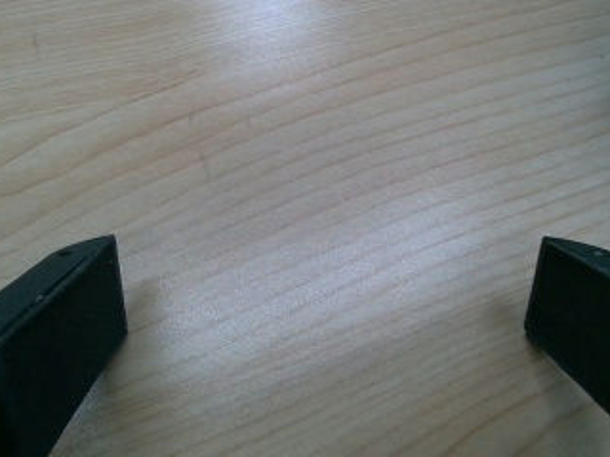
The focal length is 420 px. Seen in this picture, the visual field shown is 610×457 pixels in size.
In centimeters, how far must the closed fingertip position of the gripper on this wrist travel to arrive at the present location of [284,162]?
2.8

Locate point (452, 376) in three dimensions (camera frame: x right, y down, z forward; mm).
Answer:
(33, 33, 94)

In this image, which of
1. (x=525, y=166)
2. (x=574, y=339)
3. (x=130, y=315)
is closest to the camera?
(x=574, y=339)

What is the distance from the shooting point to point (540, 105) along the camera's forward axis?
130mm

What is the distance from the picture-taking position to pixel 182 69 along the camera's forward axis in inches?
5.18

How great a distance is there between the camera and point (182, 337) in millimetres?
95

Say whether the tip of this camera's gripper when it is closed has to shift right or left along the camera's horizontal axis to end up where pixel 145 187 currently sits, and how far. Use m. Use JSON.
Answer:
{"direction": "left", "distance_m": 0.049}

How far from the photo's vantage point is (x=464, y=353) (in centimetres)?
9.7

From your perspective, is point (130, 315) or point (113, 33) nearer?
point (130, 315)

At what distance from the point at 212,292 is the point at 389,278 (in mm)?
44

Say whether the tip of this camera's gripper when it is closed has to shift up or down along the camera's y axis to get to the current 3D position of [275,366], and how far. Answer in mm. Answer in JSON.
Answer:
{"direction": "down", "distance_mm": 24}

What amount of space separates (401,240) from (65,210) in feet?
0.29

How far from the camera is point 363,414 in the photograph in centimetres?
9.0

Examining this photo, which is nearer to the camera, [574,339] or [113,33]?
[574,339]

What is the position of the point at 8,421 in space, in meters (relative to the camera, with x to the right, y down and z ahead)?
(-0.040, 0.026, 0.053)

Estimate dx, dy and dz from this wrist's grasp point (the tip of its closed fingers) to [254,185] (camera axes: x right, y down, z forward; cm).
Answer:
(-1.9, -1.9, 0.0)

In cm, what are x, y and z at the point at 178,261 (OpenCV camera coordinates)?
(-3.2, 0.8, 10.4)

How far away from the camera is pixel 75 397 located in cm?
6.7

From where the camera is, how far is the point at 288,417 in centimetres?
8.9

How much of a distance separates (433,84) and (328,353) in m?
0.09

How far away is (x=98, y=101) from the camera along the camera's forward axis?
0.409 feet

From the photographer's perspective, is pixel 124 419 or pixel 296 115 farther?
pixel 296 115

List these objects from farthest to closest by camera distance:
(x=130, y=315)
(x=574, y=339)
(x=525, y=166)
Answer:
1. (x=525, y=166)
2. (x=130, y=315)
3. (x=574, y=339)

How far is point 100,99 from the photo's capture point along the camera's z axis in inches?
4.92

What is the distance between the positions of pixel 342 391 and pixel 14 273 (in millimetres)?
85

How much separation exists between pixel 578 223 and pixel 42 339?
125mm
